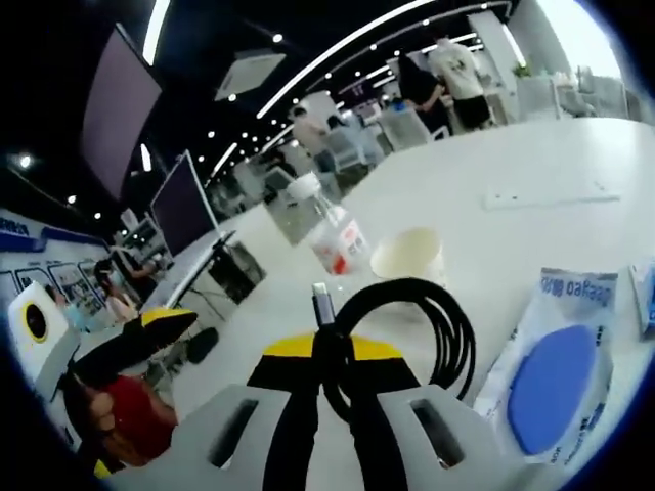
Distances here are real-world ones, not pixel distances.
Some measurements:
Measured point to point, the spot at column 494, row 344 and the spot at column 321, row 135 are 3299 mm apart.
Looking through the camera, the spot at column 293, row 75 is about 3235 mm away.
Of the pair the spot at column 433, row 163 and the spot at column 494, row 344, the one farther out is the spot at column 433, row 163.
Depth comparison of the spot at column 476, row 174 and the spot at column 321, row 135: the farther is the spot at column 321, row 135.
From the look of it, the spot at column 453, row 127 is 1899 mm from the camera.
Seen from the camera, the spot at column 477, row 208 lies at a depth of 302 mm.
